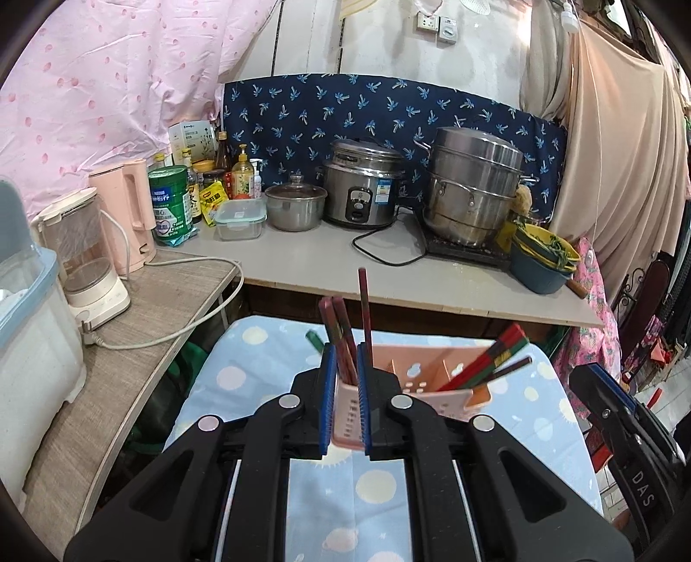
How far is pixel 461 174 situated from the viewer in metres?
0.602

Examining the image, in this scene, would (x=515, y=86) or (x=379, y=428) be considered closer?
(x=379, y=428)

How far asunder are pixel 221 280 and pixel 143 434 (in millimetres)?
388

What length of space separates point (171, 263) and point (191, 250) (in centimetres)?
11.8

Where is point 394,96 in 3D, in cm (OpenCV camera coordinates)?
(17.6, -66.8, 78.6)

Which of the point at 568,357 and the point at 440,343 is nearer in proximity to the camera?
the point at 440,343

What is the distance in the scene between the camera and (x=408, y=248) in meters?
0.747

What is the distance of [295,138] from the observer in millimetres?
936

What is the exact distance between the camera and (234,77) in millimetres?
842

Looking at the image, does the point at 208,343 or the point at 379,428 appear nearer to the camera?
the point at 379,428

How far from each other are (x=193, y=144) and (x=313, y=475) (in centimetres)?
103.6

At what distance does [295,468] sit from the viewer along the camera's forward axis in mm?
266

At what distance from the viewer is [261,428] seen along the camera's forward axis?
0.211ft

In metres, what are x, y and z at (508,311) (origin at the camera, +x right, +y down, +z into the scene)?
(0.385, 0.074, 0.542)

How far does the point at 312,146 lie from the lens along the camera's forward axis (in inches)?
37.20

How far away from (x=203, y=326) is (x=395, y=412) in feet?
2.093

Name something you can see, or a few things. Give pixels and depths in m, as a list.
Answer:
- side table [143, 320]: 0.353 m
- blue spotted cloth [268, 368]: 0.400 m
- steamer pot [471, 190]: 0.600 m
- grey counter [432, 285]: 0.594 m
- pink perforated utensil holder [432, 381]: 0.306 m
- rice cooker [361, 190]: 0.727 m

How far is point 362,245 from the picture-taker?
73.1 cm
